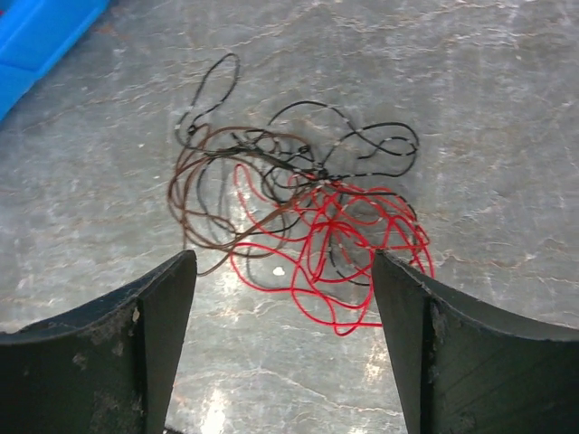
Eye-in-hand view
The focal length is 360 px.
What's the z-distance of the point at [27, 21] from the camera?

about 205 millimeters

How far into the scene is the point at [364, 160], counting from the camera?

about 226 millimeters

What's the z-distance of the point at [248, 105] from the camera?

about 237 millimeters

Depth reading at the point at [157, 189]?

about 259 millimeters

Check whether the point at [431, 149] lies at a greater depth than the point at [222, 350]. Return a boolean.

false

